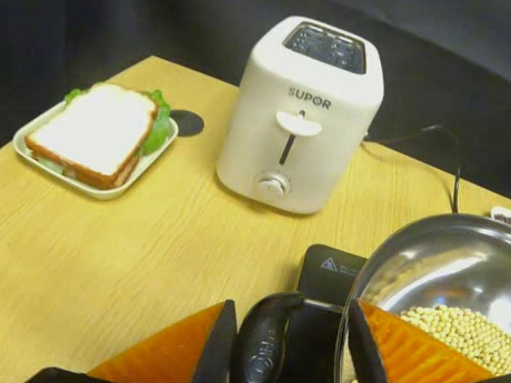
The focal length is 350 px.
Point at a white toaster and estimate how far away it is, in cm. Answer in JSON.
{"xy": [312, 80], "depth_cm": 25.3}
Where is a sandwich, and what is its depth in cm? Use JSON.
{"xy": [90, 141], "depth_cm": 26.0}
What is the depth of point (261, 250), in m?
0.288
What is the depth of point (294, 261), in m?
0.291
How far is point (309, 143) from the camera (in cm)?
27.9
